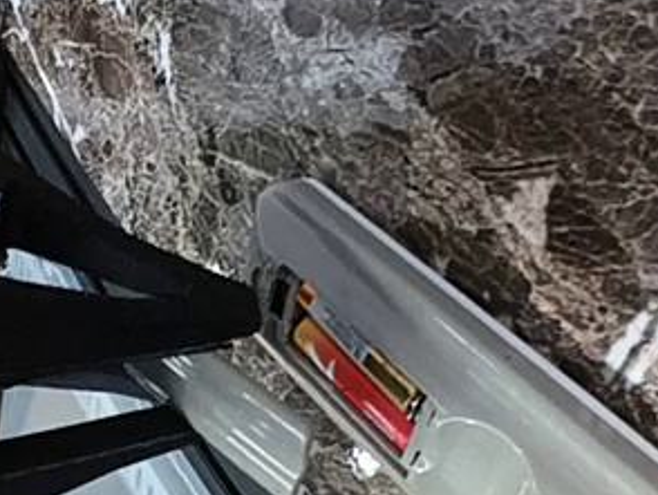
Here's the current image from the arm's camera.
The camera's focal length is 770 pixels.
Q: Of pixel 336,14 and pixel 506,21, is the latter farther from the camera?
A: No
Q: Which of pixel 627,117 or pixel 115,23 is the shorter distance from the camera?
A: pixel 627,117
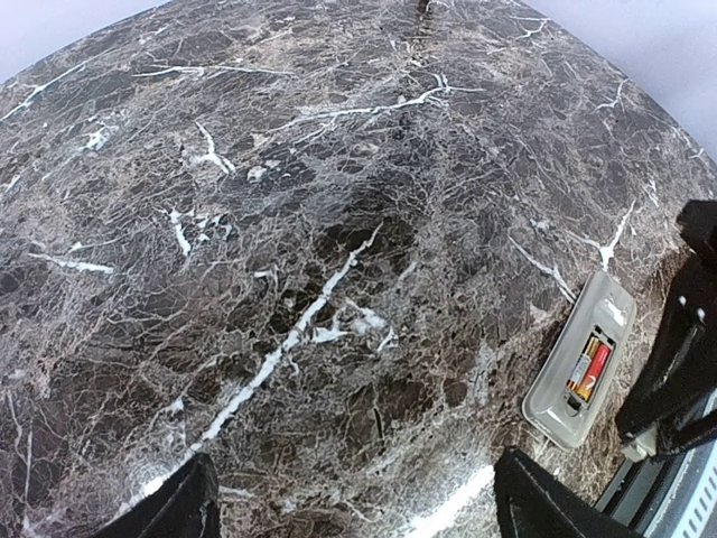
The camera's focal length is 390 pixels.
Q: Of pixel 622,61 and pixel 95,269, is the latter farther from the camera?
A: No
Q: Which of pixel 164,461 or pixel 571,279 is the shorter distance from the camera?
A: pixel 164,461
